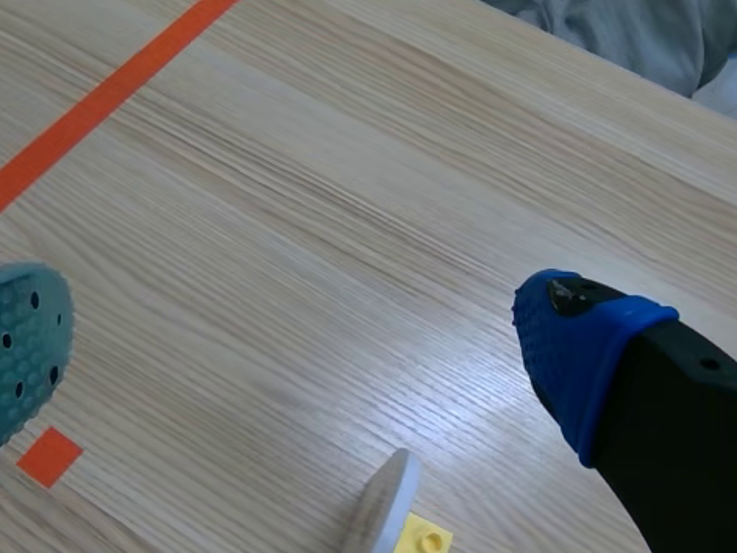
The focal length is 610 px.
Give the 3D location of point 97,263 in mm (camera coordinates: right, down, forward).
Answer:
(-136, -7, 301)

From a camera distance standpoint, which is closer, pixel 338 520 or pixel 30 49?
pixel 338 520

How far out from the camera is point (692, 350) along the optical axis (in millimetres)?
83

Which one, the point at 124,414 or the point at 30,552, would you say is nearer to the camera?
the point at 30,552

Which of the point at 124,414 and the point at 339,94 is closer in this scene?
the point at 124,414

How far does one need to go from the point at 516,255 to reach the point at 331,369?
0.401 ft

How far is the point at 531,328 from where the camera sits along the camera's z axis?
0.380 feet

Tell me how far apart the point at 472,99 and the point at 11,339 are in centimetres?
34.0

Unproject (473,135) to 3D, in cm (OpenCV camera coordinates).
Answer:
(6.4, -8.7, 37.6)

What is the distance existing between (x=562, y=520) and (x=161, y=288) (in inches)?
8.57

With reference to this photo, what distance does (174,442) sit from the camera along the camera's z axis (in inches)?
10.50

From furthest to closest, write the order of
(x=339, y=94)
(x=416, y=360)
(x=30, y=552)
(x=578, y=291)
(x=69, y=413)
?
(x=339, y=94) → (x=416, y=360) → (x=69, y=413) → (x=30, y=552) → (x=578, y=291)

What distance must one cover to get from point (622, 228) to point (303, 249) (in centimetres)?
18.6

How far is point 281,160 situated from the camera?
0.347 metres

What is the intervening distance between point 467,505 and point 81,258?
0.721ft

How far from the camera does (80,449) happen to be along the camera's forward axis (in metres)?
0.259

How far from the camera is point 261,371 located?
28.8 cm

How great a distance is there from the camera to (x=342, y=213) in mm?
336

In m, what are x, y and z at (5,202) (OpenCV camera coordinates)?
(-0.189, -0.039, 0.309)

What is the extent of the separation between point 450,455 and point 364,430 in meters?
0.041

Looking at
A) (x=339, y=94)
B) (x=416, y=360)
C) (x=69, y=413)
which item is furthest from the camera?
(x=339, y=94)

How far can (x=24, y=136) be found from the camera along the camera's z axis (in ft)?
1.081

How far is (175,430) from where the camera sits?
0.882ft
